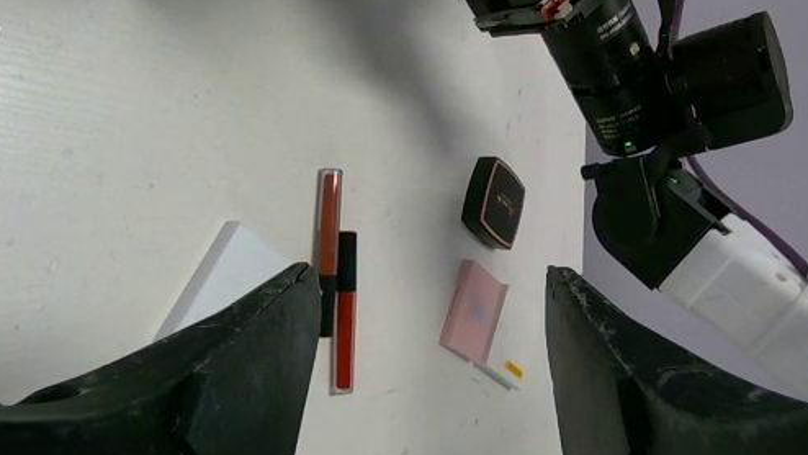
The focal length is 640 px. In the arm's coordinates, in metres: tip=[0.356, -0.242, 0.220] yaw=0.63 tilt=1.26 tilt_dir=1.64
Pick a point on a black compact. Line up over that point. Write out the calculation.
Black compact: pixel (493, 205)
Going straight down, the gripper lands at: (6, 260)
Error right in the image ≈ 0.356 m
Error up in the image ≈ 0.038 m
Image right, in the arm's axes = (cos(yaw), sin(yaw)) = (cos(0.63), sin(0.63)) = (0.808, 0.589)
Image up, in the arm's axes = (-sin(yaw), cos(yaw)) = (-0.589, 0.808)
Move = error right × image right + error up × image up = 0.356 × (0.808, 0.589) + 0.038 × (-0.589, 0.808) = (0.265, 0.240) m
Goal = tip + move = (0.356, -0.242) + (0.265, 0.240) = (0.621, -0.002) m
Length of the move = √(0.265² + 0.240²) = 0.358 m
Lined up before moving (within 0.02 m)? 0.358 ≥ 0.02, so no
